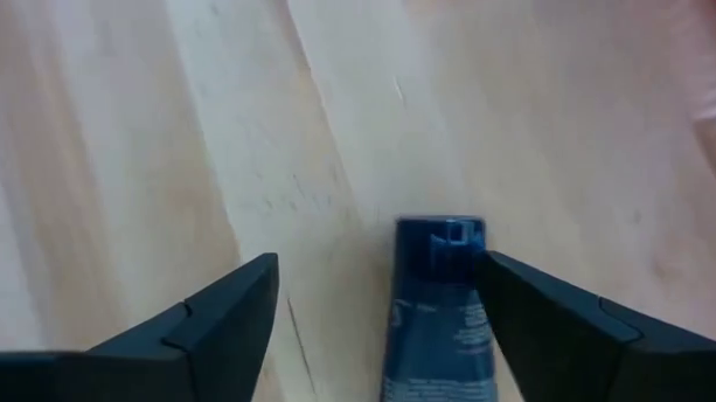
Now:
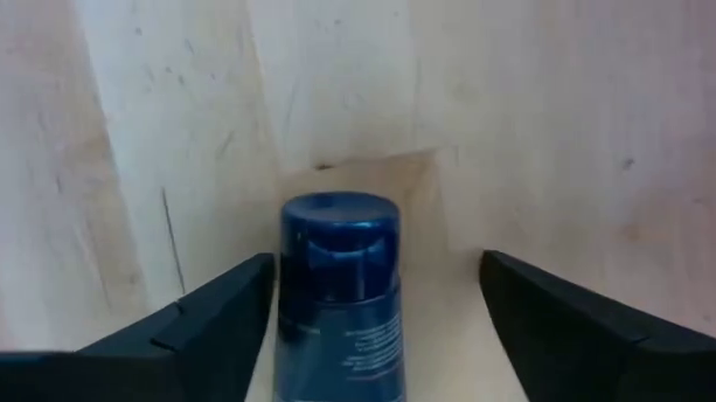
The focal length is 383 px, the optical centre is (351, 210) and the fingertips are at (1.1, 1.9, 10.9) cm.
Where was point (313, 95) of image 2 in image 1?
[394, 202]
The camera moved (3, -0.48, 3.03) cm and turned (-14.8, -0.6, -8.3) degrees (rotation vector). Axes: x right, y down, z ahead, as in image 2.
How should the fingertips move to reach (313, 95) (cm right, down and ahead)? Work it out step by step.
Same point in image 1: (394, 202)
Lens distortion: small
With the camera's turn undone = (394, 202) rotated by (14.8, 0.6, 8.3) degrees = (408, 107)
Shift in x = 408 - 313 = 95 px
Pixels from centre = 408 - 351 = 57 px
Depth = (focal length * move right - pixels from centre * move ahead) / shift = (383 * 3 - 57 * 3.03) / 95 = (1149 - 172.71) / 95 = 976.29 / 95 = 10.3 cm
Right of the camera = (x - centre x) * depth / focal length = (313 - 351) * 10.3 / 383 = -1.0 cm
Down from the camera = (y - centre y) * depth / focal length = (95 - 210) * 10.3 / 383 = -3.1 cm
Offset = (right, down, depth) - fingertips = (-1.0, -3.1, 10.3) - (1.1, 1.9, 10.9) = (-2.1, -5.0, -0.6) cm
Between the fingers? no
